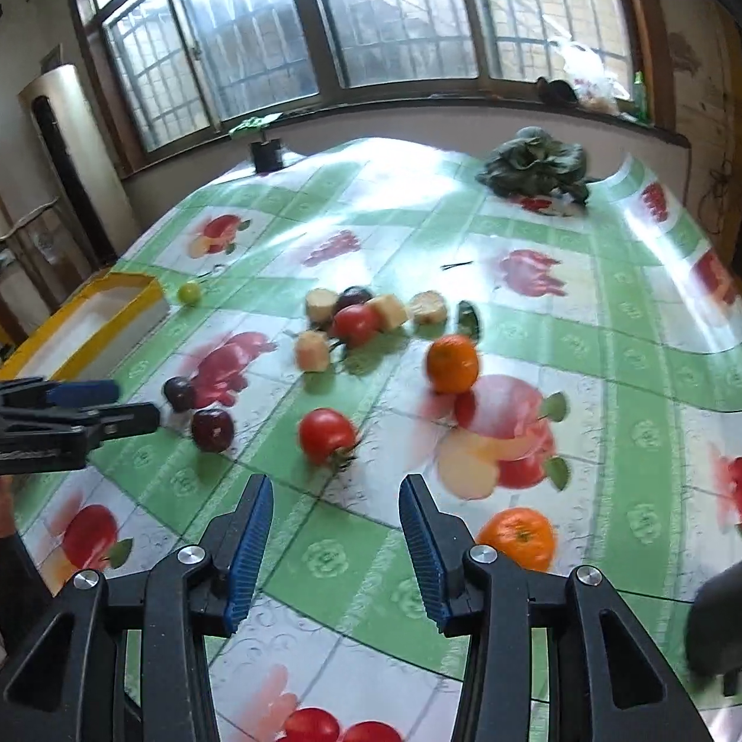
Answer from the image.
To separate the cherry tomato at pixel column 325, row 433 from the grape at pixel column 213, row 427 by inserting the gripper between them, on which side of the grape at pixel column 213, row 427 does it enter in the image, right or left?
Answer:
right
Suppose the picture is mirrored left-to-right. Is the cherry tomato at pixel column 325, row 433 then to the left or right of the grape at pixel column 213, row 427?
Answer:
left
